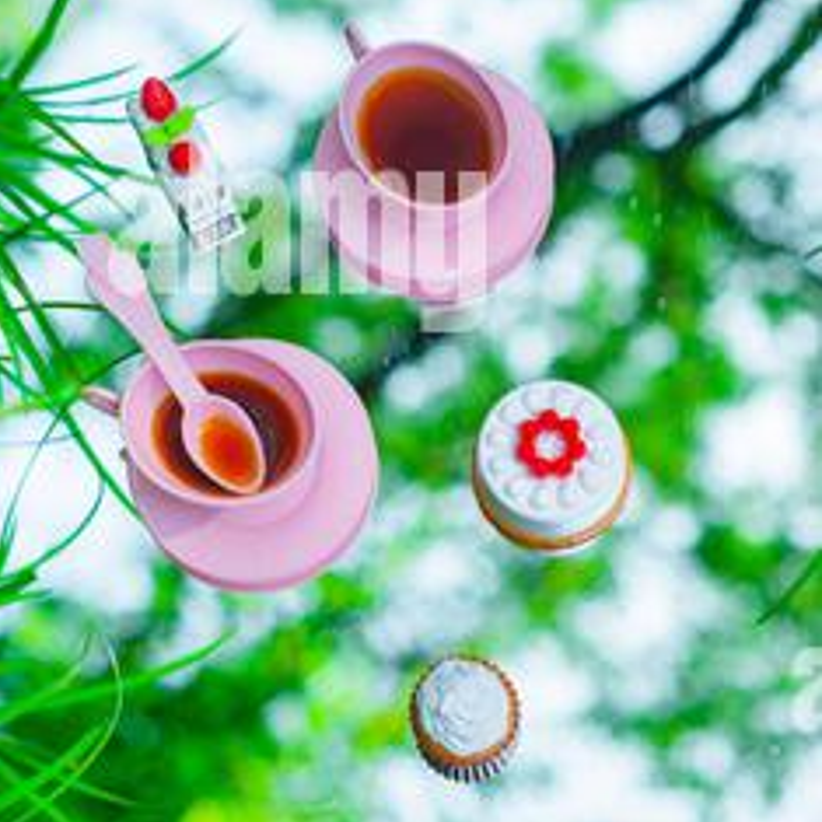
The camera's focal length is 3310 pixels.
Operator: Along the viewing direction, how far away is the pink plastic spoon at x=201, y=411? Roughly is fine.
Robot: Around 113 cm.
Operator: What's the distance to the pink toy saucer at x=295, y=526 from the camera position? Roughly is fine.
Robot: Around 114 cm.
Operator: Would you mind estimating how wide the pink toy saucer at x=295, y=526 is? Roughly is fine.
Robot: Around 8 cm.
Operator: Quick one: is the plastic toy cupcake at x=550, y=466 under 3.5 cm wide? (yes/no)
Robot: No.
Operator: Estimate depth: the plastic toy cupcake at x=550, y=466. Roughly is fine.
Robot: Around 114 cm.
